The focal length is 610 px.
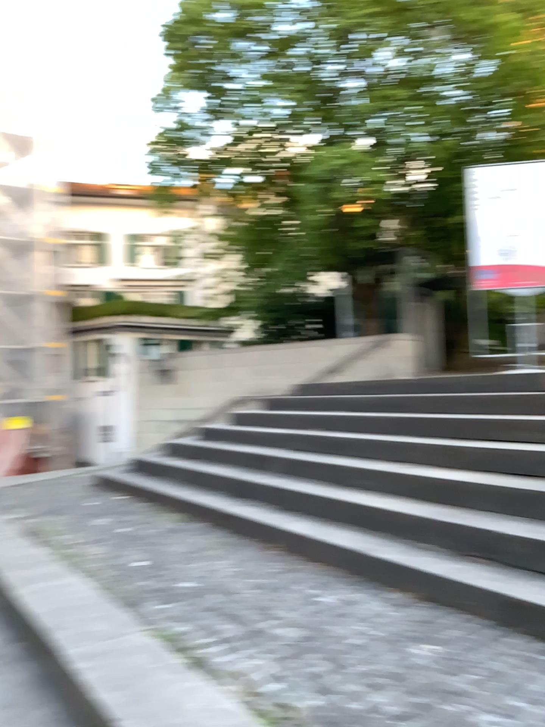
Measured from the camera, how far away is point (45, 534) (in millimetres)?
4332

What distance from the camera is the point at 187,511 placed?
486 centimetres

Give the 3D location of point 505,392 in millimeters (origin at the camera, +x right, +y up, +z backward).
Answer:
(1833, -284, -4766)

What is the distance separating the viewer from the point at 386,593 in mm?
2822

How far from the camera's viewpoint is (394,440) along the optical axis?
476cm

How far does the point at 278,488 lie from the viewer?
470 cm

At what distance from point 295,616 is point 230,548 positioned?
3.91ft

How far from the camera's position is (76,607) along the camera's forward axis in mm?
2875

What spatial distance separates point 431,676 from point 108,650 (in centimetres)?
121

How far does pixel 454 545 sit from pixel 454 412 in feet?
6.26

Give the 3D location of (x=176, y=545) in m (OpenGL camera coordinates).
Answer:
(-0.60, -1.19, -3.83)

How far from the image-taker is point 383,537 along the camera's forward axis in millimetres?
3385

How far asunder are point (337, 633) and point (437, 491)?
4.86ft

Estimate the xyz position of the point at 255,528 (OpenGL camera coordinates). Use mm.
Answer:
(-108, -1180, -4160)

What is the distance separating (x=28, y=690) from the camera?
234 cm

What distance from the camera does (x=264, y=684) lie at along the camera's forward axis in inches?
79.3
